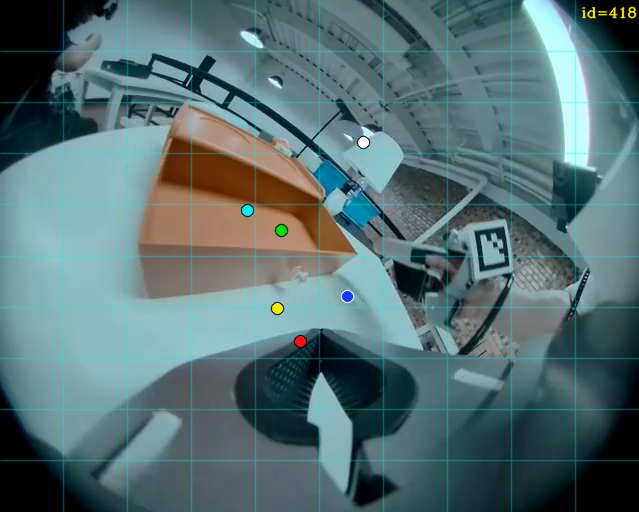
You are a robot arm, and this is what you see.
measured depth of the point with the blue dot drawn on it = 241mm
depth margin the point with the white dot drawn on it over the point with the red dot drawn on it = 390mm
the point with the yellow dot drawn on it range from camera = 134mm
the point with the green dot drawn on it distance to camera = 223mm
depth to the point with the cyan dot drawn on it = 190mm
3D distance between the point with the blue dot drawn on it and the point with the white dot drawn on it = 556mm
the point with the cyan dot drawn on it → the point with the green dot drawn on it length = 57mm
